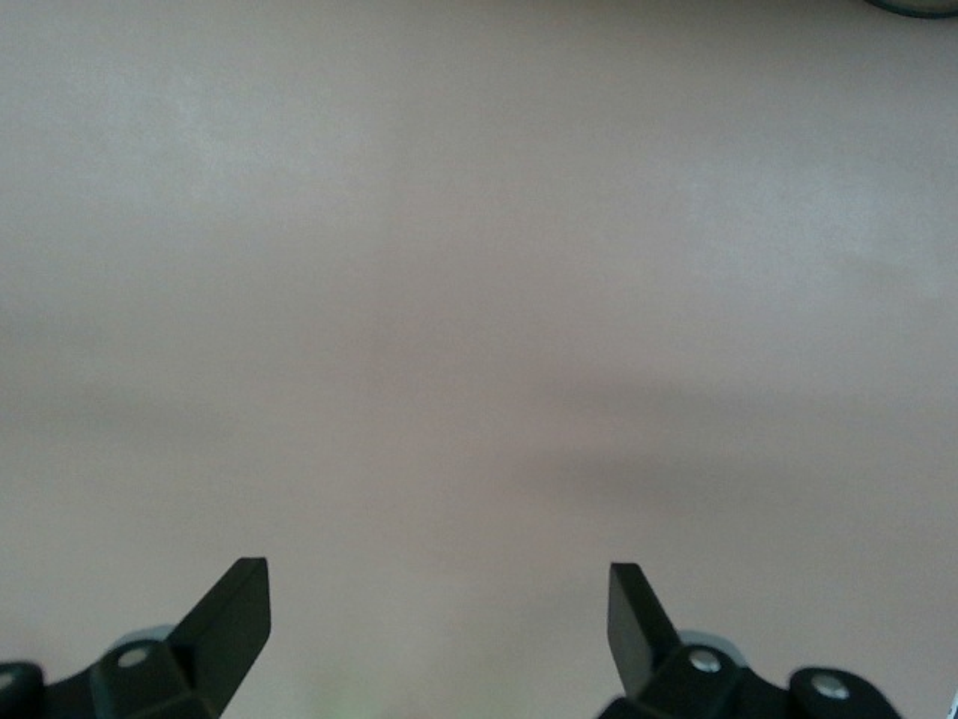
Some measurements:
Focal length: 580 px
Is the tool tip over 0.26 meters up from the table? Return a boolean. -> true
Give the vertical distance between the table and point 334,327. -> 0.000 meters
